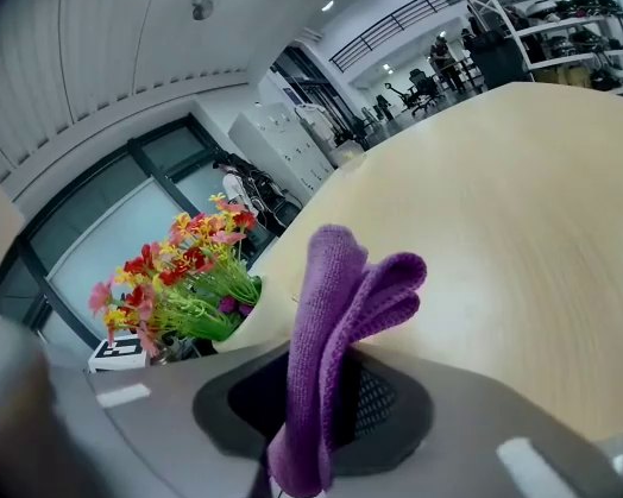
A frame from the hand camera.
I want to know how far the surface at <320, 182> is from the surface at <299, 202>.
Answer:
0.42 m.
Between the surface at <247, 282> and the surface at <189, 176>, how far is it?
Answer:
2.63 m.
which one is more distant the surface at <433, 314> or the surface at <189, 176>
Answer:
The surface at <189, 176>.
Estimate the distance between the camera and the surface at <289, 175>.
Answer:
2.20 m.
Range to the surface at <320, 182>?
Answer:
2.42 m.
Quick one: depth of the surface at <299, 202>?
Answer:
2.42 m.
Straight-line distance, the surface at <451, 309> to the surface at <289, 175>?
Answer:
2.33 m.
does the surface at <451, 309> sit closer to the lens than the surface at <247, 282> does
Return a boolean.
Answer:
True
